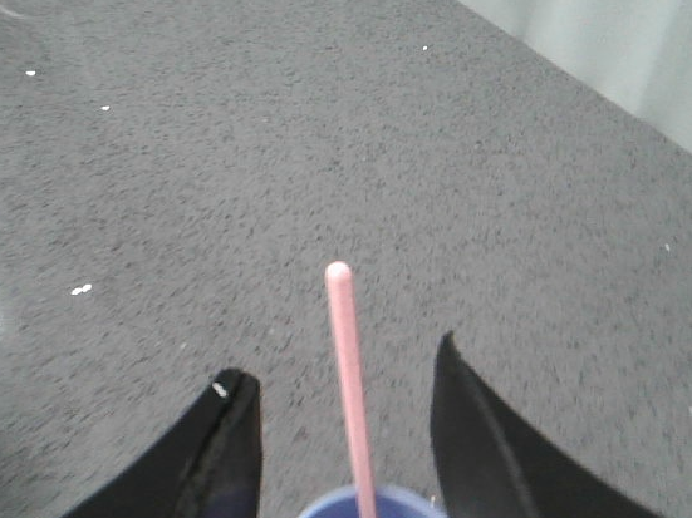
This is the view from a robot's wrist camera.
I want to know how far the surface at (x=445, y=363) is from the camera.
I'd estimate 11.2 centimetres.
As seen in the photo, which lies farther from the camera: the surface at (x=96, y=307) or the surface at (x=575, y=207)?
the surface at (x=575, y=207)
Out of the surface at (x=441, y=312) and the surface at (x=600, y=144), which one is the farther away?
The surface at (x=600, y=144), I'd say.
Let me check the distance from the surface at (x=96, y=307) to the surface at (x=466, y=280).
They're about 25.5 centimetres apart.
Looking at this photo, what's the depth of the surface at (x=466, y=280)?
That's 44.0 centimetres.
